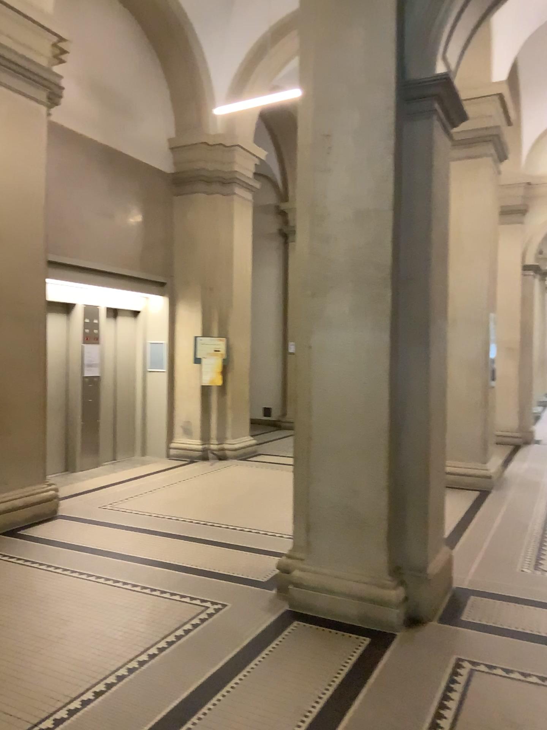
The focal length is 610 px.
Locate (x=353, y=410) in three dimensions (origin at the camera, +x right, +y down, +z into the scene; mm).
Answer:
(486, 322, 3645)

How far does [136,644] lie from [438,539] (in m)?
1.88

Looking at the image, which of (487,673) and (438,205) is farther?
(438,205)

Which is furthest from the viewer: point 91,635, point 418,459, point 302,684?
point 418,459

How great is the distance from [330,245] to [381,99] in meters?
0.89

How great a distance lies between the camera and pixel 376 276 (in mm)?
3592

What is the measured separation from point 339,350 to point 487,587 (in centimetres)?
198

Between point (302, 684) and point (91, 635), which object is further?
point (91, 635)

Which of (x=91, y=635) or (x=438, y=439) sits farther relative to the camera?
(x=438, y=439)

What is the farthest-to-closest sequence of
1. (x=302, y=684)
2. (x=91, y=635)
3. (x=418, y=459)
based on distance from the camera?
(x=418, y=459), (x=91, y=635), (x=302, y=684)

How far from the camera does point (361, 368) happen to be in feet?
11.9

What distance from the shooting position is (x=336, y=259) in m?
3.71

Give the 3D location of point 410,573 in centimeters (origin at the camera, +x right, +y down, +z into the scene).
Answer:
(83, 130, 364)

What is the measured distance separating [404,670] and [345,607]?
0.60 meters

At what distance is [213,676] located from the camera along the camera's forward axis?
2936 millimetres

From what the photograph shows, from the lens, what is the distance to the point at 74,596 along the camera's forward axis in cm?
386

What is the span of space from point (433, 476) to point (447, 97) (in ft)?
7.51

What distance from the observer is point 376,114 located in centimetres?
358

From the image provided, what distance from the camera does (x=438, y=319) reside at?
3.65 m

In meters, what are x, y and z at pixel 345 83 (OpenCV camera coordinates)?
(0.44, -1.66, 3.67)

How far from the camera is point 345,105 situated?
3.68 meters

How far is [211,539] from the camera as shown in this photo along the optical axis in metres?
4.95

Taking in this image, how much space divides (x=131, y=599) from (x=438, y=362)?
2.41 m
